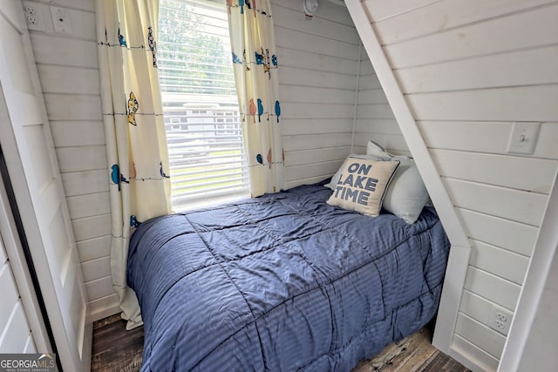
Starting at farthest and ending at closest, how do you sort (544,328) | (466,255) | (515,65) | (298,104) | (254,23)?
(298,104), (254,23), (466,255), (515,65), (544,328)

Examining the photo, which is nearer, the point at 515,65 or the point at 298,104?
the point at 515,65

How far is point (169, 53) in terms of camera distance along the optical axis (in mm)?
1665

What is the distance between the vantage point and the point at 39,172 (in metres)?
1.07

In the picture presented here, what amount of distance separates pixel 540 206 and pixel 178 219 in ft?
5.86

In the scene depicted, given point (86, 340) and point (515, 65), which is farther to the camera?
point (86, 340)

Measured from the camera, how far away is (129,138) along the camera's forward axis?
1536 mm

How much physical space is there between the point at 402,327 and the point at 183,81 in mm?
2002

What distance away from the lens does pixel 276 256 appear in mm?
1253

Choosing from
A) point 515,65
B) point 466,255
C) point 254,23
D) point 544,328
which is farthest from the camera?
point 254,23

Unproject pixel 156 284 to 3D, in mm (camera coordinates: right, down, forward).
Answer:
(-541, 435, 1153)

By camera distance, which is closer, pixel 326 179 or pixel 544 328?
pixel 544 328

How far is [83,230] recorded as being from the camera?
5.10 feet

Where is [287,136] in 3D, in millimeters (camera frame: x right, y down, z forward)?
(70, -422, 2219)

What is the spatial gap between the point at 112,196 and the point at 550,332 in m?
1.78

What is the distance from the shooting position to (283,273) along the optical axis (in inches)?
44.1

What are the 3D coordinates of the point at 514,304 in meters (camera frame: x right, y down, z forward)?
(1.13, 0.57, 1.25)

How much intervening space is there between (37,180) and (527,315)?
1457mm

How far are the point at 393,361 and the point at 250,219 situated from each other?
1.13 m

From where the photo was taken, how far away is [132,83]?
4.90 feet

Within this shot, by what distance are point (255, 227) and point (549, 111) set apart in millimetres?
1375

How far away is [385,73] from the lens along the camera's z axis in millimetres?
1305

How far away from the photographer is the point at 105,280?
66.1 inches
